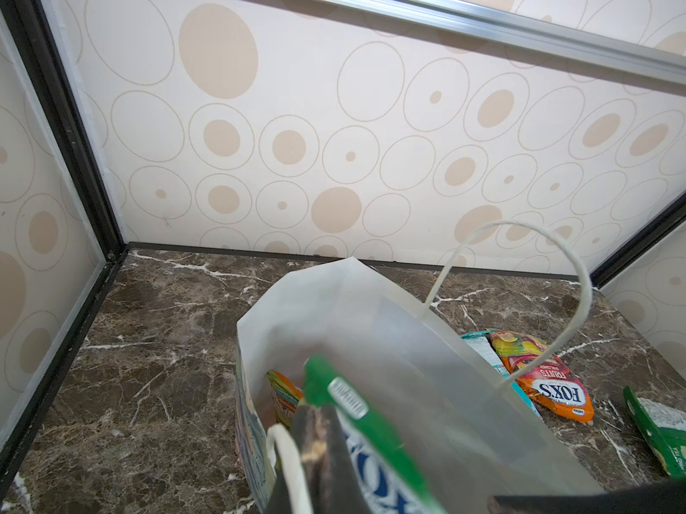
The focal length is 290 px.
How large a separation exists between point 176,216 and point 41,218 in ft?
0.643

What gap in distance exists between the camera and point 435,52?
1.434 ft

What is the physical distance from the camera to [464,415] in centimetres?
21.9

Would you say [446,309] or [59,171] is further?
[446,309]

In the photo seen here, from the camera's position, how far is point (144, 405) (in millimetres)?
352

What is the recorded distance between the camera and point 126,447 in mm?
318

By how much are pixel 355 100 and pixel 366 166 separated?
0.380 ft

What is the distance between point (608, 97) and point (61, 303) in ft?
3.145

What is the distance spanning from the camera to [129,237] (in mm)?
540

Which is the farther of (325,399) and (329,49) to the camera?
(329,49)

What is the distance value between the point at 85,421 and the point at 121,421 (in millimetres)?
41

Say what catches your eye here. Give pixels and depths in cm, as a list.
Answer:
- orange snack (283, 396): 27.1 cm

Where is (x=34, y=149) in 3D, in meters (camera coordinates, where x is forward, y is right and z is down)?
(0.347, -0.417, -0.136)

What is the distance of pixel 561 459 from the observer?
6.86 inches

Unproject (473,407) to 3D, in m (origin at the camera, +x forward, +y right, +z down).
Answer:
(0.212, 0.090, 0.099)

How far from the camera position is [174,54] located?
371 mm

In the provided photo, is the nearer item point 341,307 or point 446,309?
point 341,307

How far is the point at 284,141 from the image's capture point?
0.483 meters
